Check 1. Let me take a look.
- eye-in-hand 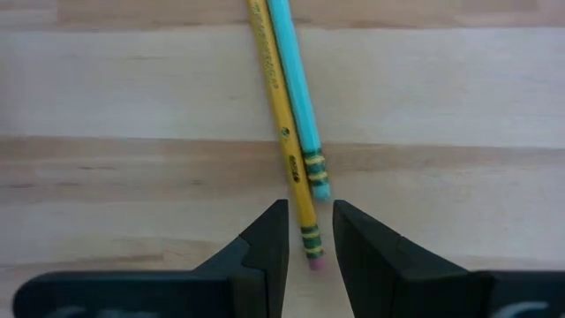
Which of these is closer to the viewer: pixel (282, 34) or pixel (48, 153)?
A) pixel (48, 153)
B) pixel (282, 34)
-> B
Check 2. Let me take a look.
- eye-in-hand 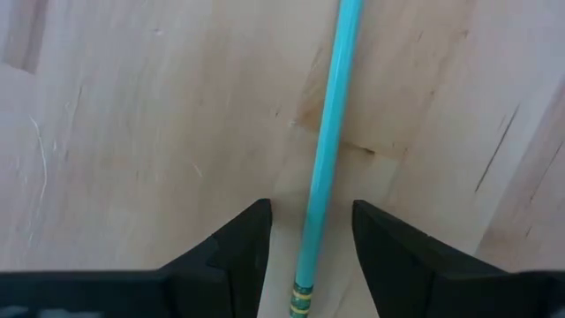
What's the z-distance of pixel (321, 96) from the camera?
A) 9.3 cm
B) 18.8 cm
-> A
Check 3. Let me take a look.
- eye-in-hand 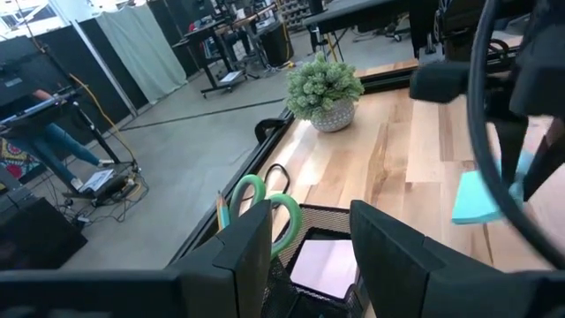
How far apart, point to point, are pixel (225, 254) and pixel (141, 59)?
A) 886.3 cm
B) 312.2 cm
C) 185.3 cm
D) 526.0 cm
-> D
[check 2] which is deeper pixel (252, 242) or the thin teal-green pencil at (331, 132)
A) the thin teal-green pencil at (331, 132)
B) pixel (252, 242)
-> A
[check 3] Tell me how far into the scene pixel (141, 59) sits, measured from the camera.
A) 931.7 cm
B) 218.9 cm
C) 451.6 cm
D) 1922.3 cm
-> C
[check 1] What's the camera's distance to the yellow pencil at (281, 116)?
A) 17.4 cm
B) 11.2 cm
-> B
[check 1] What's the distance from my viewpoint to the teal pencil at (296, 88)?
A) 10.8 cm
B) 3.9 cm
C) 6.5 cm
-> A
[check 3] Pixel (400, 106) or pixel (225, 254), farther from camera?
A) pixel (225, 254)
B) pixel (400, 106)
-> B
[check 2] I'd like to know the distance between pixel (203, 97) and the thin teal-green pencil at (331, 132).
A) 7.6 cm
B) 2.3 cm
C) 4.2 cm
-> C
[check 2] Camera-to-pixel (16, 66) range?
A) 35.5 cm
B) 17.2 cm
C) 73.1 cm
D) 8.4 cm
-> D
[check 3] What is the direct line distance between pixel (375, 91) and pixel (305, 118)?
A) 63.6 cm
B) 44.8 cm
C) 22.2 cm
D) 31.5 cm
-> C
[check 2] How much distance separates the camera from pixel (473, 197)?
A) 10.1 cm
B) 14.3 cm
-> A
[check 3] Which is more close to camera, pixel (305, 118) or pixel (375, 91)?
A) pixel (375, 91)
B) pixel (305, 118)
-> B
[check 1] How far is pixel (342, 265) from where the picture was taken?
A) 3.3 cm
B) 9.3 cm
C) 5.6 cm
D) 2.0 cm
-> B
